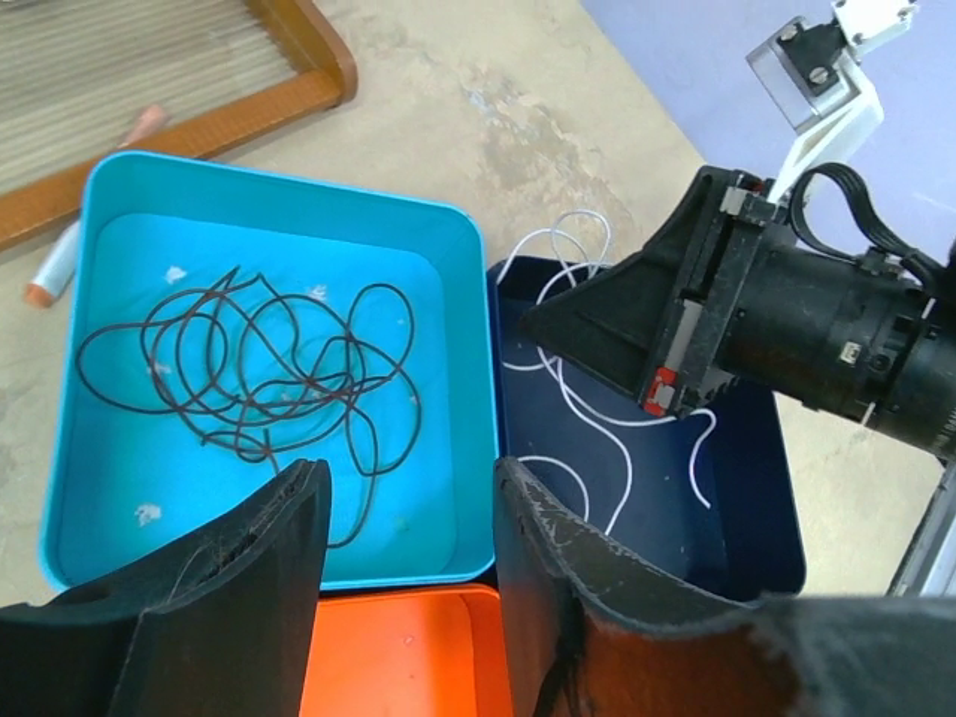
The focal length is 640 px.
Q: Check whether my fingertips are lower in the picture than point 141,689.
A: no
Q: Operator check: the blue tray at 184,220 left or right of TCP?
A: left
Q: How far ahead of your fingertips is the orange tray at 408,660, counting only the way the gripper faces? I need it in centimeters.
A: 2.2 cm
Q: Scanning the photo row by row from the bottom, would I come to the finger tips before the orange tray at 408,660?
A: no
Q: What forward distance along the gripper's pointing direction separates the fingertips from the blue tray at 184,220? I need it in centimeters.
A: 19.6 cm
